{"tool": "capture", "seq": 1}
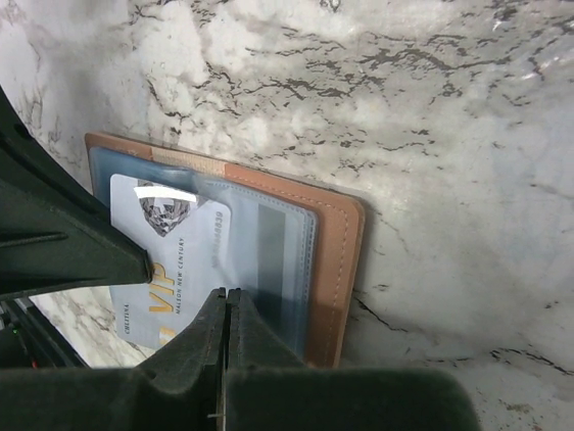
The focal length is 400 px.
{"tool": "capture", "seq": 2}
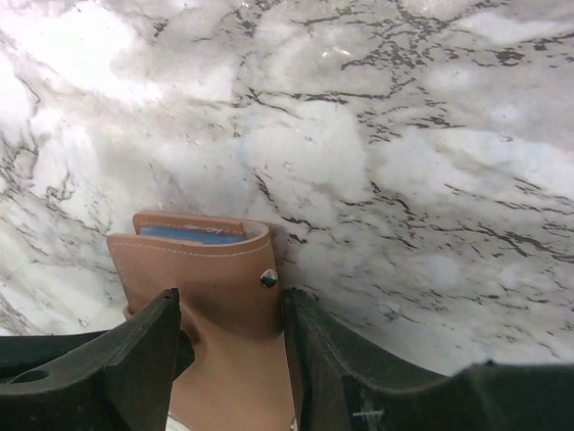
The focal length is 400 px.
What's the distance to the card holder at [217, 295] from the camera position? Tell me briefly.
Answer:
13.9 centimeters or so.
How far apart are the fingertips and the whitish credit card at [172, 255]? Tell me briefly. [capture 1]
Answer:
Around 3.5 centimeters to the whitish credit card at [172, 255].
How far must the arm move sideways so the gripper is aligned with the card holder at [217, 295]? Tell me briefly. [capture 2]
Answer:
0.6 centimeters left, more or less.
